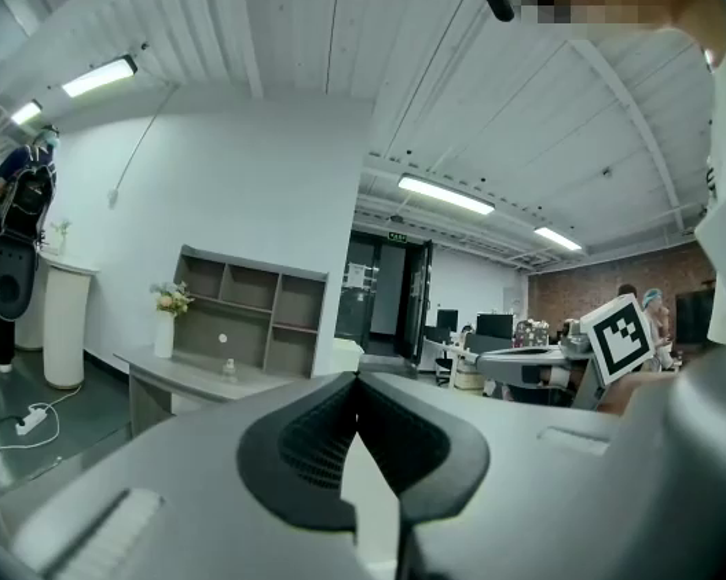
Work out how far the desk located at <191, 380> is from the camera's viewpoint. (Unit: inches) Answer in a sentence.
From where the picture was taken, the desk located at <191, 380> is about 26.9 inches away.

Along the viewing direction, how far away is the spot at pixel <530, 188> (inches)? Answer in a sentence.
The spot at pixel <530, 188> lies at roughly 81.1 inches from the camera.

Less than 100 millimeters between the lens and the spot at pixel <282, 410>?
yes

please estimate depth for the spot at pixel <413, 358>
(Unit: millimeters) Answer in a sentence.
Seen from the camera, the spot at pixel <413, 358> lies at a depth of 3556 millimeters.

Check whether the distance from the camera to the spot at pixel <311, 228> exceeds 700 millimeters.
yes

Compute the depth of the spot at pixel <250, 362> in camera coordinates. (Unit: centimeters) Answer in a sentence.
From where the picture was taken, the spot at pixel <250, 362> is about 108.0 centimeters away.

